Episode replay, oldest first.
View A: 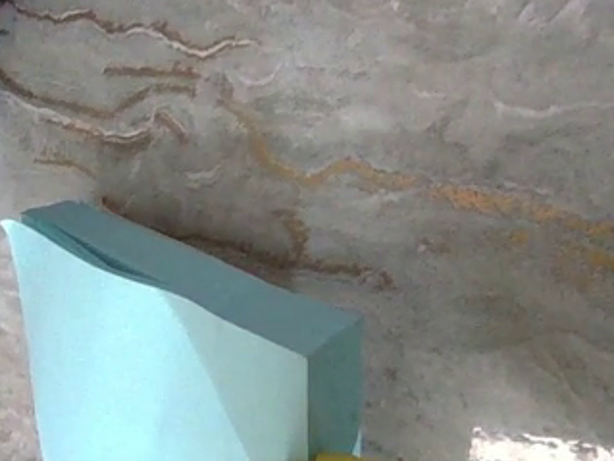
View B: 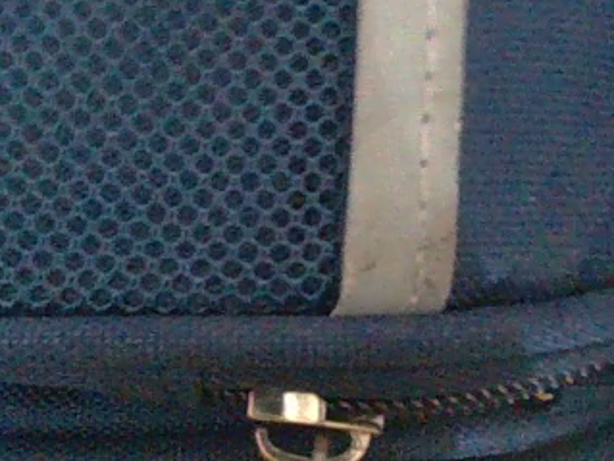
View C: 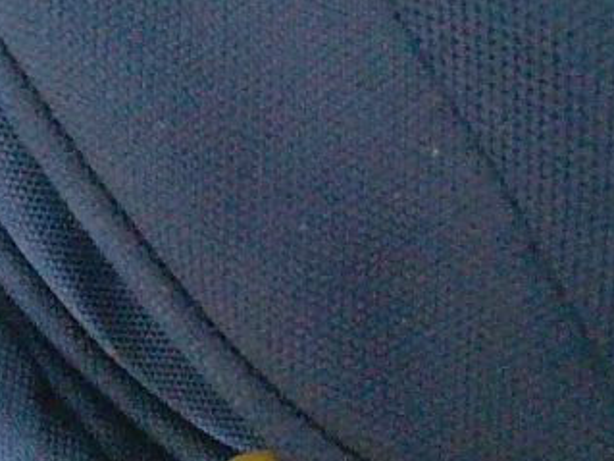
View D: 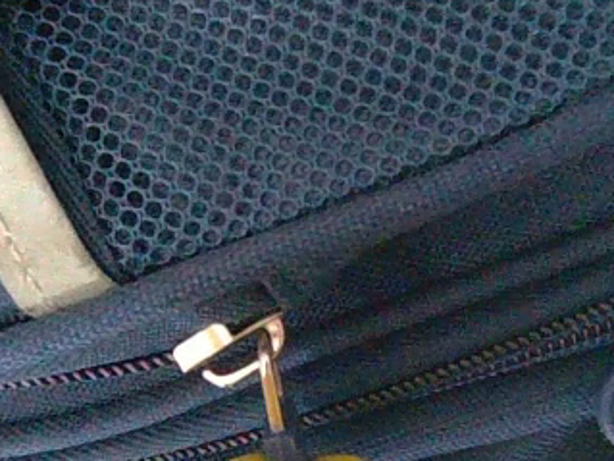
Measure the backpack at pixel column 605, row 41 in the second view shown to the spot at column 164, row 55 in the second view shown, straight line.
Best guess: 0.053 metres.
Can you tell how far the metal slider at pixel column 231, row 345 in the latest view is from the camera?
Looks like 0.101 metres.
